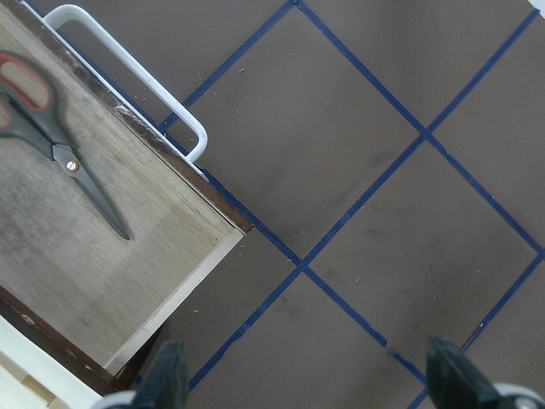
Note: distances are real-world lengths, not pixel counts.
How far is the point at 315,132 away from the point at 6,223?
0.346m

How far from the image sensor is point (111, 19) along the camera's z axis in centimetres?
47.6

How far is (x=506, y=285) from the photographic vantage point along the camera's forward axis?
0.534m

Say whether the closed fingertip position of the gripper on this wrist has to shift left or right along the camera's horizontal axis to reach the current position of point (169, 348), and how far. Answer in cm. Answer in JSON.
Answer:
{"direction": "left", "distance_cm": 4.9}

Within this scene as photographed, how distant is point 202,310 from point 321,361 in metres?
0.166

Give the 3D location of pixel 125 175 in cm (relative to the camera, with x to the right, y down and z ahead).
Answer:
(-13.5, -2.7, 36.0)

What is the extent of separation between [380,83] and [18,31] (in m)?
0.397

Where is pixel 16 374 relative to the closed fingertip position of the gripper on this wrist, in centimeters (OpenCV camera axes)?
(-16.8, 4.5, 7.8)

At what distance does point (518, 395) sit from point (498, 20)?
572 mm

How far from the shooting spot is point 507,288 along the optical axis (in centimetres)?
53.4

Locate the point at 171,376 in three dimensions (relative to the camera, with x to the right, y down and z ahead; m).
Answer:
(-0.032, 0.054, 0.124)

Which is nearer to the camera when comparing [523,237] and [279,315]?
[279,315]

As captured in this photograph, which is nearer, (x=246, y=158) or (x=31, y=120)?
(x=31, y=120)

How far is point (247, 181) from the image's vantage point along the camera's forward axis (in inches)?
19.49

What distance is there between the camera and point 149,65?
481 millimetres

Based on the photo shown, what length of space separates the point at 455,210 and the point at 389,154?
4.60 inches

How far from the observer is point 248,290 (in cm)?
49.5

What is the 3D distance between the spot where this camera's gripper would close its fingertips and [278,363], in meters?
0.368

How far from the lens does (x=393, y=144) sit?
0.515 meters

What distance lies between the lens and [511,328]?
1.754 feet

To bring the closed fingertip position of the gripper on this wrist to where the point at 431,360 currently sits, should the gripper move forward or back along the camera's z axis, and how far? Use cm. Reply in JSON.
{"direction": "back", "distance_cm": 1.9}

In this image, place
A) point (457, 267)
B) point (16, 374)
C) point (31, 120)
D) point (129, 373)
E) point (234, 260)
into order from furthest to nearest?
point (457, 267) → point (234, 260) → point (31, 120) → point (129, 373) → point (16, 374)

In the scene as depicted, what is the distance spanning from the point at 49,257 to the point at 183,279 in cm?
11.8

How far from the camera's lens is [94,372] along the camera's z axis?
0.901 feet

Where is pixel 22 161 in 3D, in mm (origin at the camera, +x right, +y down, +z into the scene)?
(-222, -39, 348)

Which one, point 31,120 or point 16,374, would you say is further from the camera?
point 31,120

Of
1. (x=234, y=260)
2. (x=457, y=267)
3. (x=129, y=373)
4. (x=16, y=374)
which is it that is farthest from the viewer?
(x=457, y=267)
